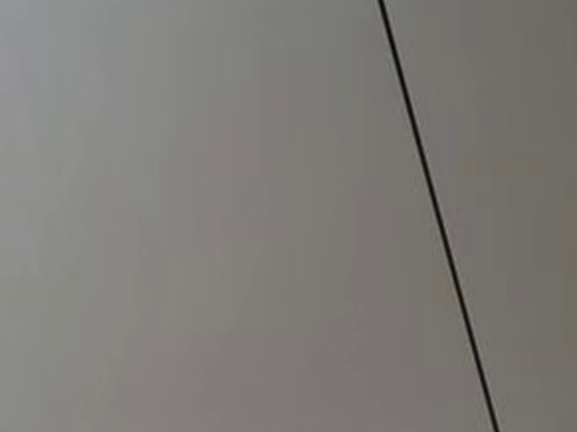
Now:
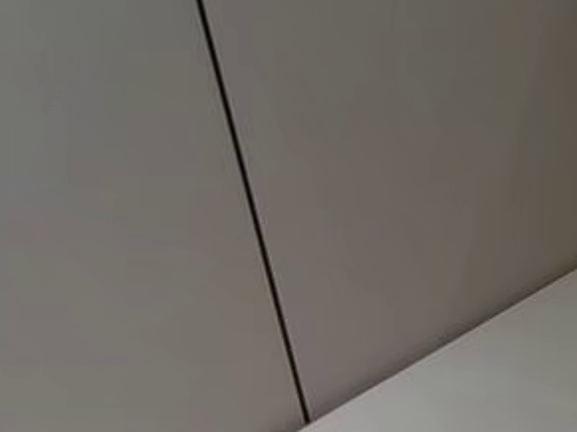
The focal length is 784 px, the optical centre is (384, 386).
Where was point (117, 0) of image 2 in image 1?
[376, 223]
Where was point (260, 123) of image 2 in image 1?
[486, 304]
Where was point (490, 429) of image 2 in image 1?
out of view
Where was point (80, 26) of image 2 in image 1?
[349, 246]
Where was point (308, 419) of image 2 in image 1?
out of view
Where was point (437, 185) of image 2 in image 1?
out of view
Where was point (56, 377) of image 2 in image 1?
out of view
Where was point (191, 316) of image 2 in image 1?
out of view
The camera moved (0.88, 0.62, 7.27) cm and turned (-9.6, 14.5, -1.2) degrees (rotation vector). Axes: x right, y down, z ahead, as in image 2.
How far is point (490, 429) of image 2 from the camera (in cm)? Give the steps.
Match in image 1: out of view, so can't triangulate
Depth: about 50.1 cm
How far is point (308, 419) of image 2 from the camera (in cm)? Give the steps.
Match in image 1: out of view, so can't triangulate
Depth: about 55.4 cm
